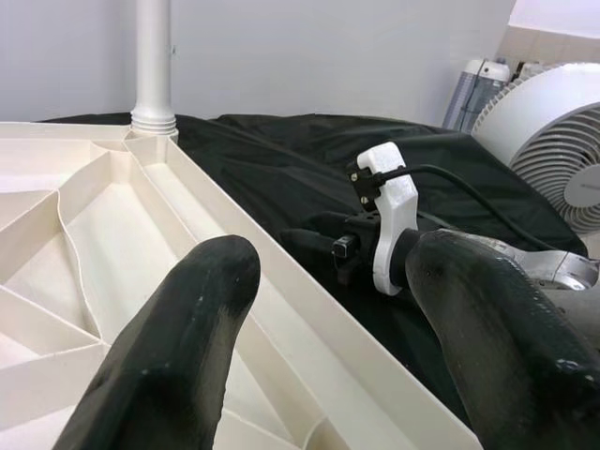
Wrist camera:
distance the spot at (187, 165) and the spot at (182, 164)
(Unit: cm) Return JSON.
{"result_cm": 1.4}

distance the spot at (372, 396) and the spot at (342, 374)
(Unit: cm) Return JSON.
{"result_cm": 2.2}

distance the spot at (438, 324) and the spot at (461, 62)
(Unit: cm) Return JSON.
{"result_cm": 99.0}

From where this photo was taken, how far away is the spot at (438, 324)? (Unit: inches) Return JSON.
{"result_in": 3.4}

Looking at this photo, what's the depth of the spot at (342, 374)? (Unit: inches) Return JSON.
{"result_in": 9.1}

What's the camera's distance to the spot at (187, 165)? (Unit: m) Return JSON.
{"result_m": 0.408}

